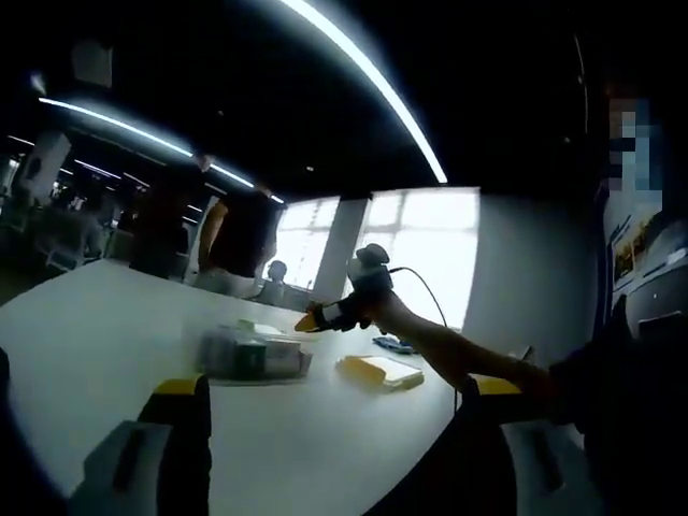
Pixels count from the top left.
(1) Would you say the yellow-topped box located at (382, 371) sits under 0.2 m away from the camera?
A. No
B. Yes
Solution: A.
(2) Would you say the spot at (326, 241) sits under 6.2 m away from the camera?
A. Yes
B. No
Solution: A.
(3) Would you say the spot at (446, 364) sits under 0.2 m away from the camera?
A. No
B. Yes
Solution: A.
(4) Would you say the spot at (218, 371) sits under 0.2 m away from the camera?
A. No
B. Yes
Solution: A.
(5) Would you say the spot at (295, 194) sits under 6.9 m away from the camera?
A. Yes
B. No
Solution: A.
